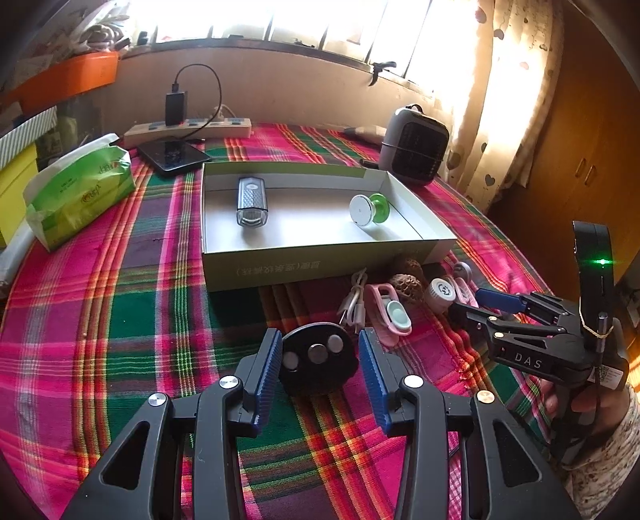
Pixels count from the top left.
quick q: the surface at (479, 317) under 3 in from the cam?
no
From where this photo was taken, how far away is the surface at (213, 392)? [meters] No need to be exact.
0.07 m
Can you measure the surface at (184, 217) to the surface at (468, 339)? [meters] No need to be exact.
0.28 m
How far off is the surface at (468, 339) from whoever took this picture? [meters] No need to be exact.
0.18 m
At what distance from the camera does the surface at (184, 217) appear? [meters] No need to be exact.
0.21 m
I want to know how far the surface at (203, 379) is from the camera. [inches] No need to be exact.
5 in
